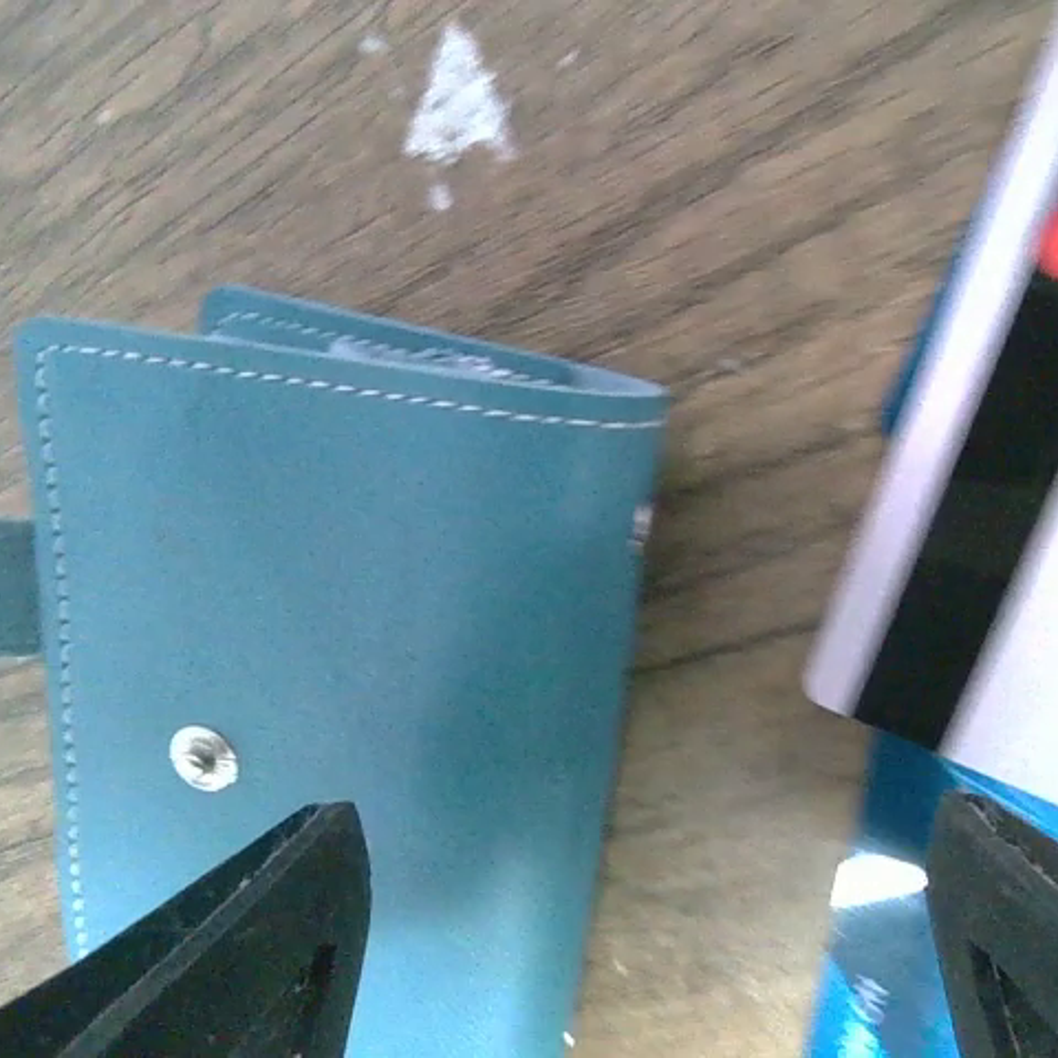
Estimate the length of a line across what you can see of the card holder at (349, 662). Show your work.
Physical size ≈ 7.4 cm
Edges: (45, 636), (623, 720)
Apparent size = √((623 − 45)² + (720 − 636)²) = 584 px
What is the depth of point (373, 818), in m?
0.106
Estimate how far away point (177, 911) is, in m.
0.066
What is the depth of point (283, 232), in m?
0.122
